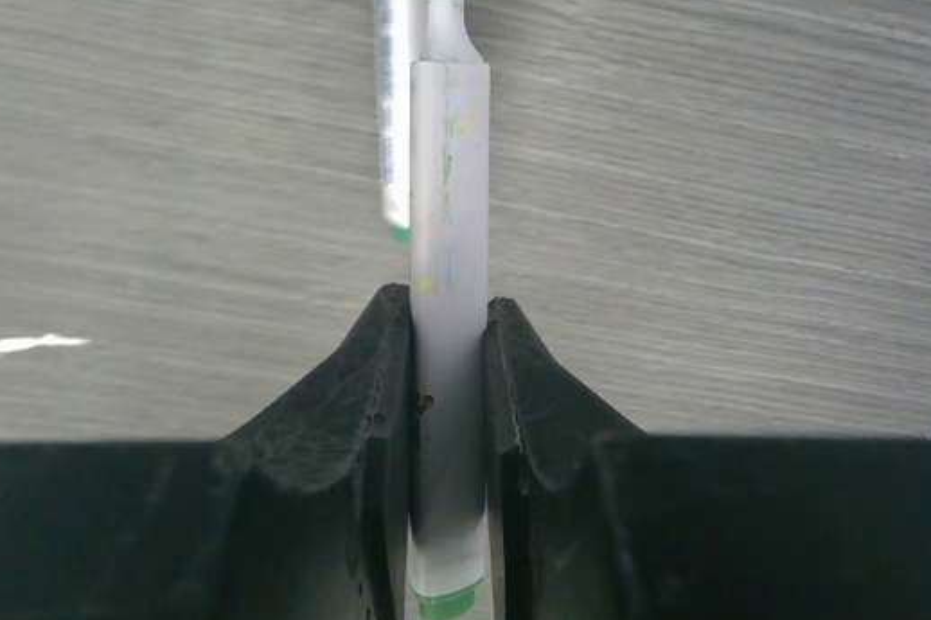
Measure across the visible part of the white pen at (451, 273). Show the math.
Physical size ~ 1.2 cm
Opposite edges: (412, 273), (487, 274)
Size in the image = sqrt((487 - 412)**2 + (274 - 273)**2) = 75 px
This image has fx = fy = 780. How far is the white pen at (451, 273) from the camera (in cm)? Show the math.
Distance = focal length * physical size / size in the image = 780 * 1.2 / 75 = 12.5 cm
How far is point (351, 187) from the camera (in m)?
0.207
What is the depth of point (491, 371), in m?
0.104
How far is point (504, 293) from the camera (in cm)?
22.3
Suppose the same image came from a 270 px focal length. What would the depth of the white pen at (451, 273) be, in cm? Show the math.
Distance = focal length * physical size / size in the image = 270 * 1.2 / 75 = 4.3 cm
